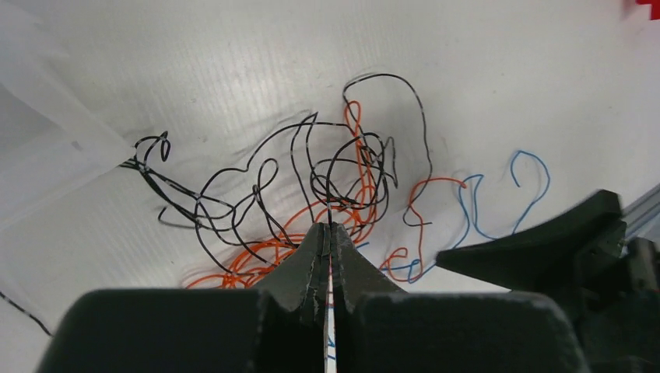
Would you say the surface at column 421, row 193 or the surface at column 289, row 213 is farther from the camera?
The surface at column 421, row 193.

From the camera, how far is the surface at column 346, row 143? A rough figure will do. Don't use digits.
Ten inches.

The surface at column 322, row 151 is how far from the surface at column 252, row 26? A rough figure will do. Don't use digits.
Four inches.

Depth estimate for the surface at column 115, row 236, please. A rough figure will do. Don't use digits.
Eight inches.

